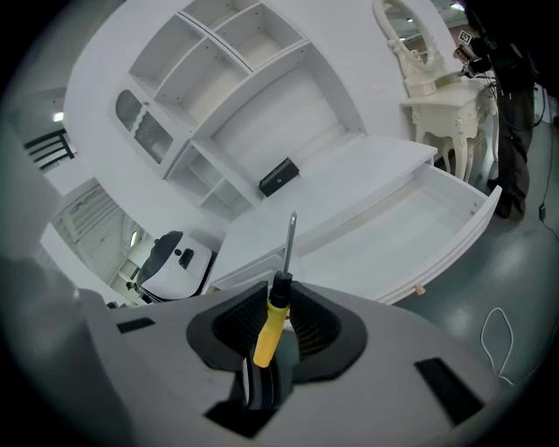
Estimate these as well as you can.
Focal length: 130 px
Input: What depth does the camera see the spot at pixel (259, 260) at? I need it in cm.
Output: The depth is 43.8 centimeters.
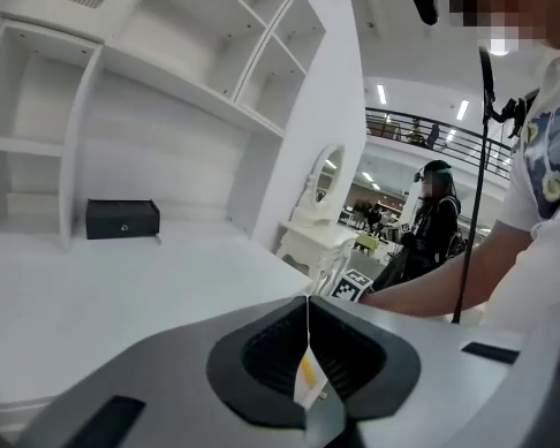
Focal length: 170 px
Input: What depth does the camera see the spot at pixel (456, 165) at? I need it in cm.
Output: The depth is 234.5 centimeters.
